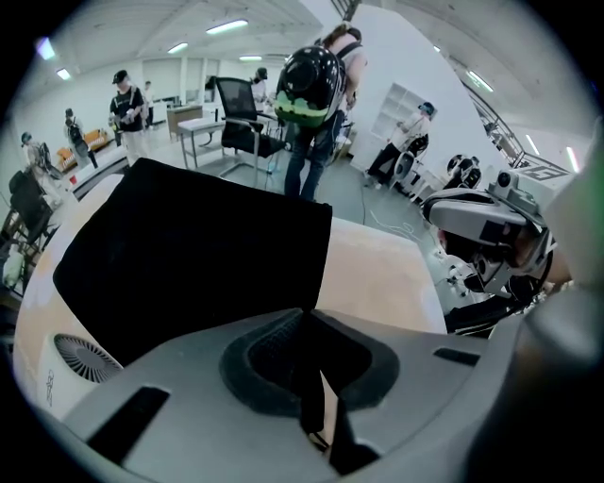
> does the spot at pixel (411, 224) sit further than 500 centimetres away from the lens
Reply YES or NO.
NO
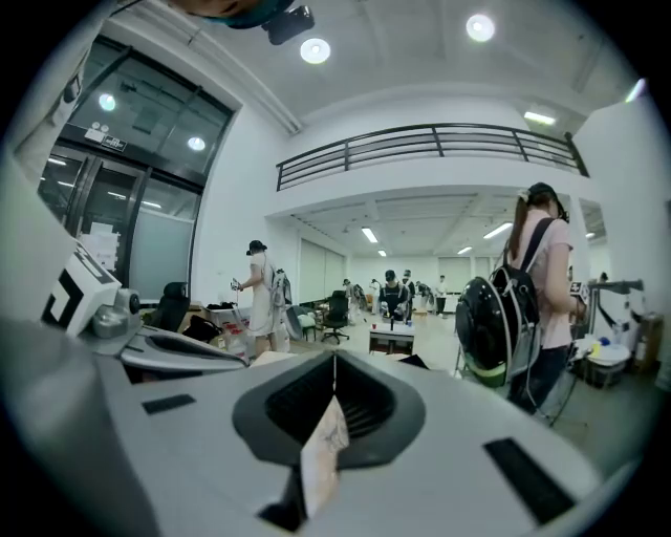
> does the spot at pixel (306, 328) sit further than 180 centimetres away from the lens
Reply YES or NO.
YES
